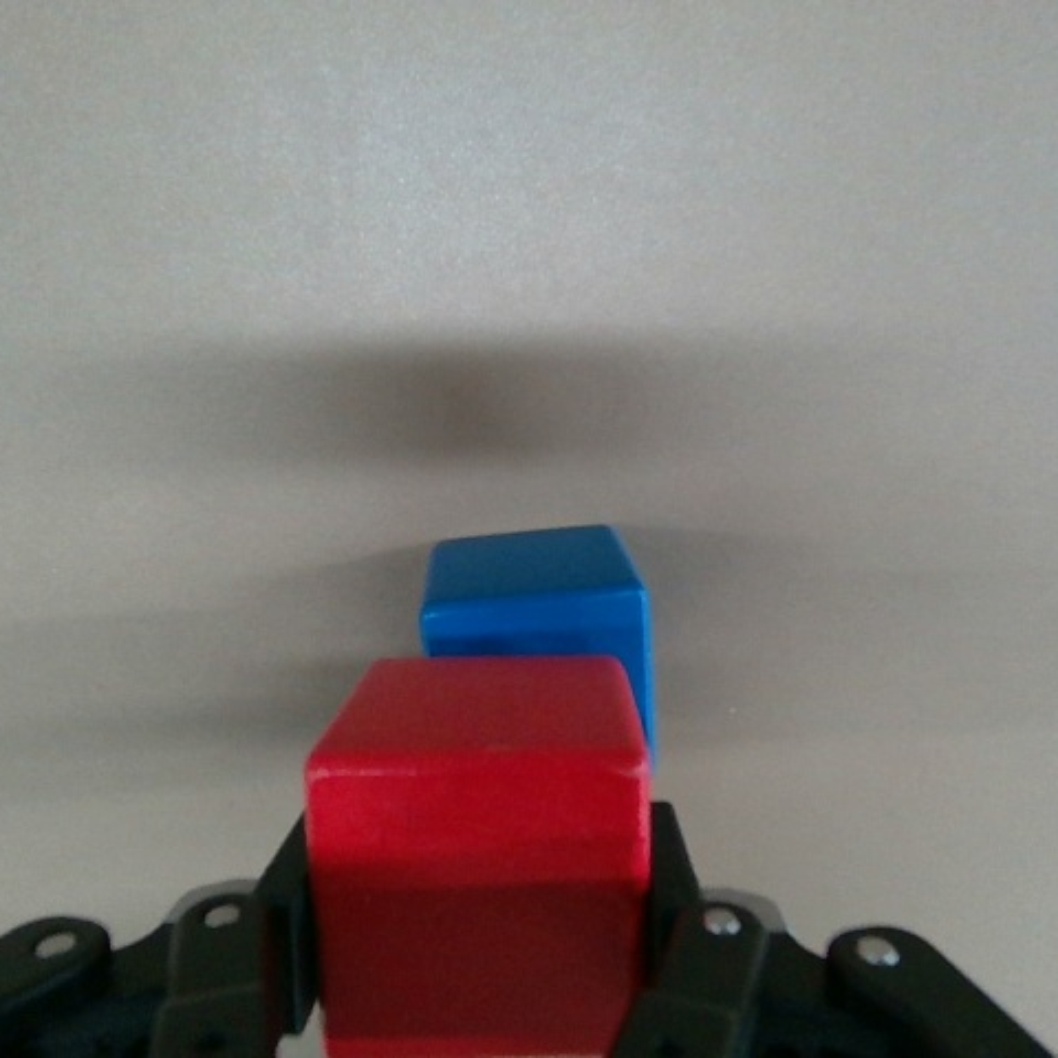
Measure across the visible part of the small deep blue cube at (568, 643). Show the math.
True span ≈ 5.0 cm
Opposite edges: (422, 643), (653, 643)
Span in pixels = 653 - 422 = 231 px
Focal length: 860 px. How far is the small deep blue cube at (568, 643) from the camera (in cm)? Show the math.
Distance = focal length × true span / span in pixels = 860 × 5.0 / 231 = 18.6 cm
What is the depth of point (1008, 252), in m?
0.217
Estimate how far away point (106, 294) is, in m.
0.203
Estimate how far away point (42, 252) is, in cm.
19.9
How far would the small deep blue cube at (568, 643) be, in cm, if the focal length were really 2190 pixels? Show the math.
Distance = focal length × true span / span in pixels = 2190 × 5.0 / 231 = 47.4 cm
